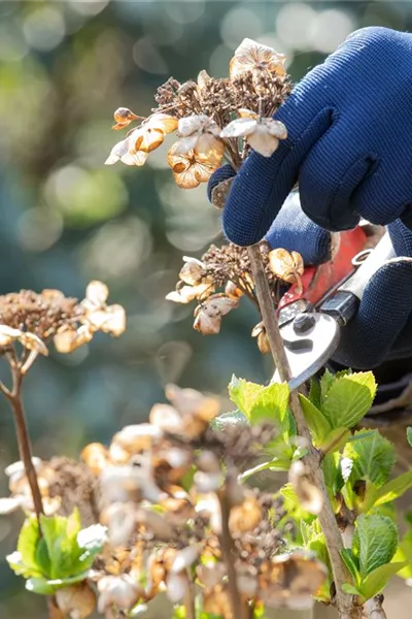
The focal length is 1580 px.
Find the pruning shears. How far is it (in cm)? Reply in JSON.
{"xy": [328, 302], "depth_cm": 97.5}
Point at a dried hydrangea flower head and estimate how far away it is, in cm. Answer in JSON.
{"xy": [211, 118], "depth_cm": 84.4}
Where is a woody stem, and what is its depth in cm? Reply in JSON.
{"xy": [304, 430], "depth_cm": 86.7}
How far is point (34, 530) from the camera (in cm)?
91.9
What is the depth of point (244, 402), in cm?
86.4
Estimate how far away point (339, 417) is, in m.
0.878
